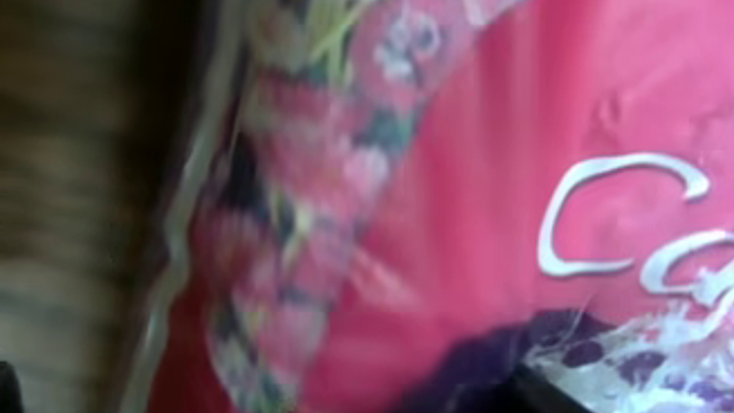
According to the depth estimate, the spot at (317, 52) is 7.9 cm from the camera.
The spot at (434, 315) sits 8.8 cm from the camera.
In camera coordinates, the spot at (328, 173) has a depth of 8.1 cm.
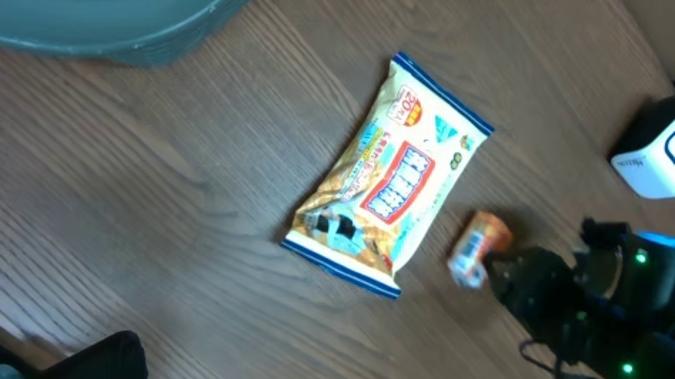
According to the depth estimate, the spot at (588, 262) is 41.3 cm from the camera.
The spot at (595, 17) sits 56.1 cm from the camera.
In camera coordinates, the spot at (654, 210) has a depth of 59.9 cm.
